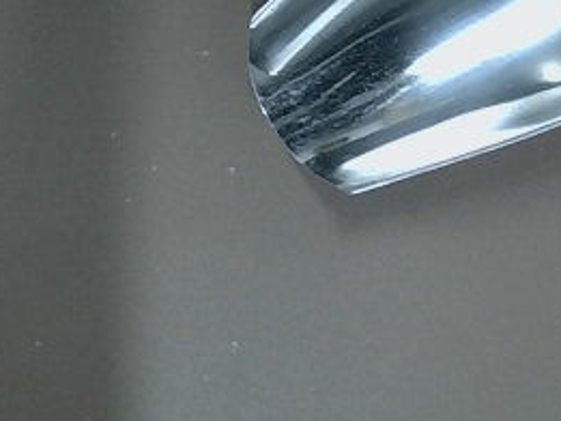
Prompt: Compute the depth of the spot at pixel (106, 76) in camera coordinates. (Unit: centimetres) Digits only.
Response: 35.7

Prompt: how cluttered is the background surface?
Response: mostly bare, few pale specks

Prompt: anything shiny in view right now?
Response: Yes, there's a shiny silver piece at the upper right.

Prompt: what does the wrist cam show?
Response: A shiny, curved silver metal piece comes in from the upper right over a plain grey surface with a few light specks.

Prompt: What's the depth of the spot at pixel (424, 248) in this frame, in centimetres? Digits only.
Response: 36.4

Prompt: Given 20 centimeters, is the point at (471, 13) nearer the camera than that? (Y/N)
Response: N

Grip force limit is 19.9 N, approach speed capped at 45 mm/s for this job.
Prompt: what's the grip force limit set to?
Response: 19.9 N

